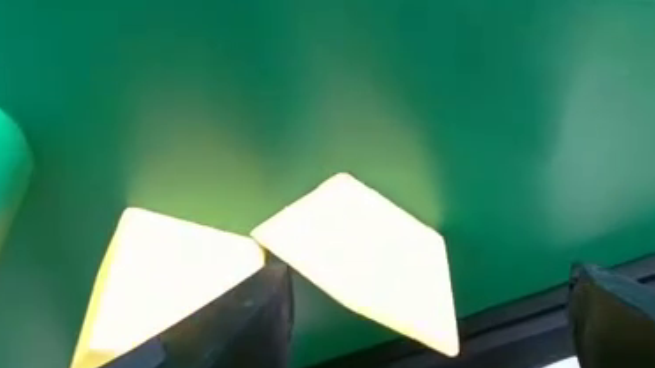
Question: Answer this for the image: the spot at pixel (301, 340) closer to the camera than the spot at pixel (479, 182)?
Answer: no

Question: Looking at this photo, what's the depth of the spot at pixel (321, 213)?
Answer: The spot at pixel (321, 213) sits about 4.5 in away.

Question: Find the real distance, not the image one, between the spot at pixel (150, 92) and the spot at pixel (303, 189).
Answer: My estimate is 1.3 in.

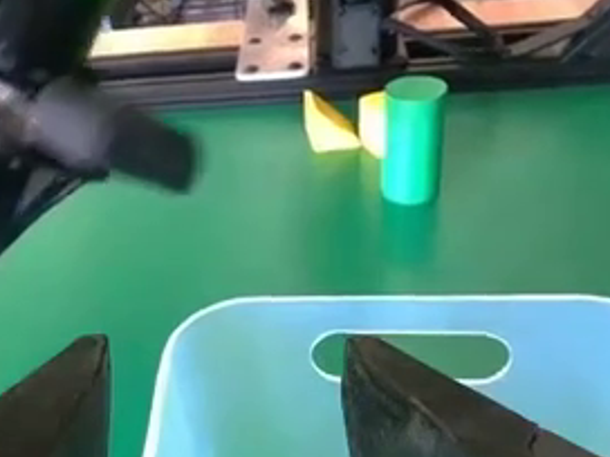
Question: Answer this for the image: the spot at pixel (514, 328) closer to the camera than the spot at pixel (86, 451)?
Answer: no

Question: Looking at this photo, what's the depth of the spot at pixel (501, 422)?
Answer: The spot at pixel (501, 422) sits about 3.2 in away.

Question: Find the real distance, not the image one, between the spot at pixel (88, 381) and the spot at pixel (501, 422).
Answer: My estimate is 1.8 in.

